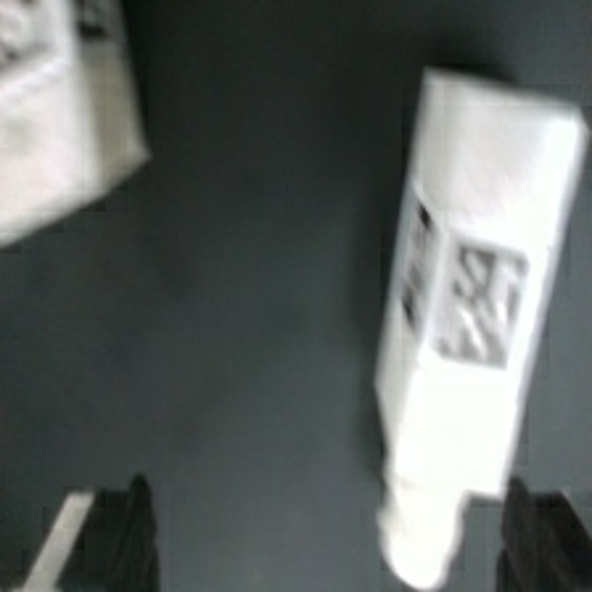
Prompt: depth of point [167, 93]
Answer in millimetres.
Response: 152 mm.

Prompt: Tell me the distance between the camera and point [67, 310]. Answer in millimetres.
Response: 169 mm.

Prompt: For this image, determine the depth of point [11, 392]. Answer in millimetres.
Response: 176 mm.

Prompt: Let me check the distance from point [260, 381] to point [11, 392]. Answer in millimetres.
Response: 105 mm.

Prompt: What depth would a depth sensor at the camera report for point [260, 381]? Answer in millimetres.
Response: 175 mm.

